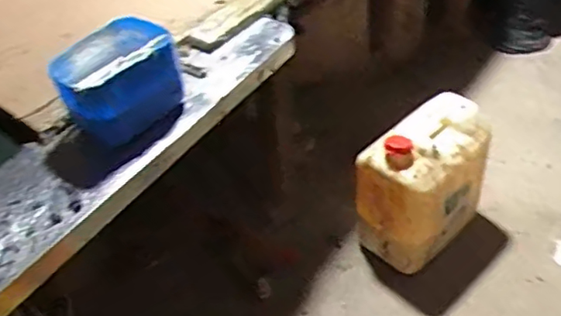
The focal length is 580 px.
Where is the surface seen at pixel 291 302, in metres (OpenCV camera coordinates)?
(0.031, 0.399, 1.590)

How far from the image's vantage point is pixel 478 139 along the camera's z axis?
4.748ft

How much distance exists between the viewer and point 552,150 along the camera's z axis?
1832 millimetres

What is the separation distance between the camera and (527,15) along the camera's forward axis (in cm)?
218.7

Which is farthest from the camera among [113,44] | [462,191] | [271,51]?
[462,191]

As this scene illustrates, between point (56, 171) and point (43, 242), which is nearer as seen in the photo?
point (43, 242)

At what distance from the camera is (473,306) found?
1473 mm

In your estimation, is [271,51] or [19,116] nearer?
[19,116]

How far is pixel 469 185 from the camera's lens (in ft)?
4.96

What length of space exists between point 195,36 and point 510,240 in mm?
1056

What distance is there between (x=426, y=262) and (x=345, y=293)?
0.23 m

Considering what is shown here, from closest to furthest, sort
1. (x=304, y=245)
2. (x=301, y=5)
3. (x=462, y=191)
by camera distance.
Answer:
(x=301, y=5), (x=462, y=191), (x=304, y=245)

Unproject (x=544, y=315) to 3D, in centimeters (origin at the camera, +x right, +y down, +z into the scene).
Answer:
(66.3, 39.6, 144.5)

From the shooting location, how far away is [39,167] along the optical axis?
0.92 m

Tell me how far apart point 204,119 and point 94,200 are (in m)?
0.24

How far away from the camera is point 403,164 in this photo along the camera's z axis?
1.38 meters

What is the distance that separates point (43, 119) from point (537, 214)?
1.37m

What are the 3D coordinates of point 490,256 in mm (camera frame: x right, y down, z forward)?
(579, 273, 1590)

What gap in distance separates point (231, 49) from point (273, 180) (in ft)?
2.13

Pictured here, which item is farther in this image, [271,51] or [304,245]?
[304,245]

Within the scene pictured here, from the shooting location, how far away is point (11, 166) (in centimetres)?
92.6

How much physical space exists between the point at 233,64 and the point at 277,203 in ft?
2.30

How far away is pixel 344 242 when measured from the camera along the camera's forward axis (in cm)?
161.4
